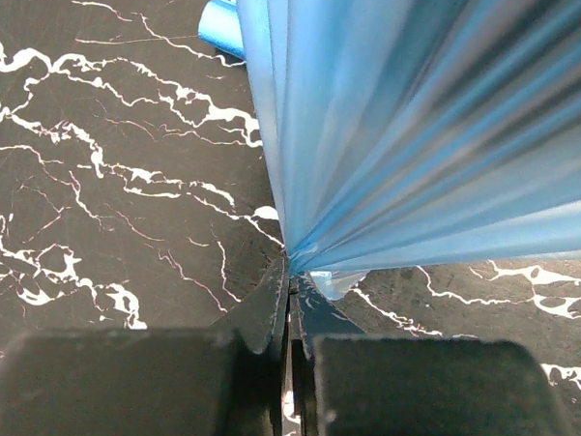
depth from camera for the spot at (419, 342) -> 1.3 inches.
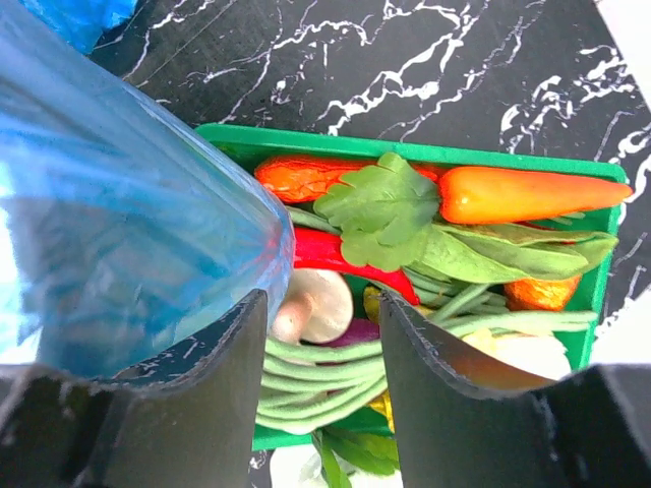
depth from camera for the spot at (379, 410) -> 13.5 inches.
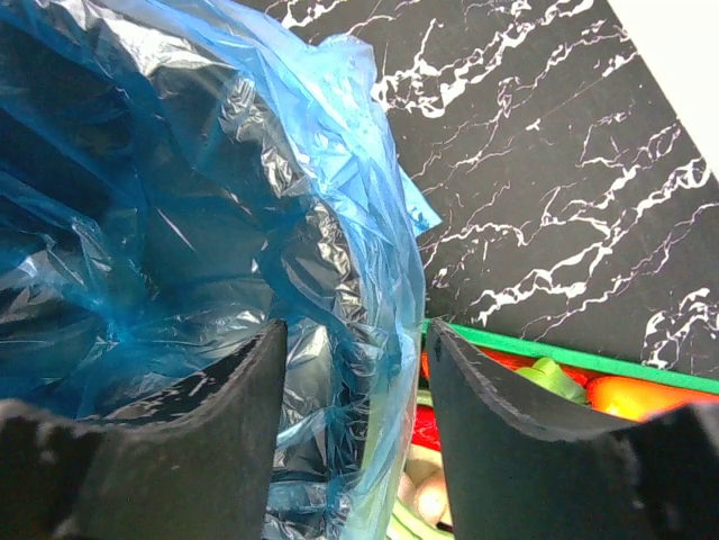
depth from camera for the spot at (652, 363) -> 16.9 inches.
